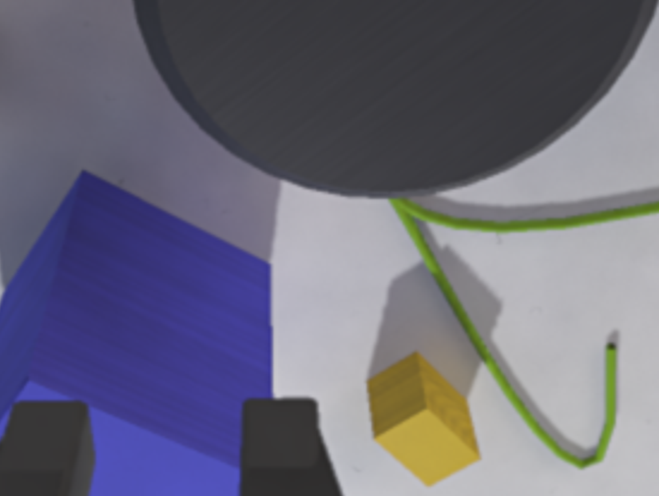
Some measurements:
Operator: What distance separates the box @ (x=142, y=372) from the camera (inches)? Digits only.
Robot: 9.2
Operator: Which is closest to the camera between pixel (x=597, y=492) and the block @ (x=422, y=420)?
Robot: block @ (x=422, y=420)
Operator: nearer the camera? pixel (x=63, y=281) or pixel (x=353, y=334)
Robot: pixel (x=63, y=281)
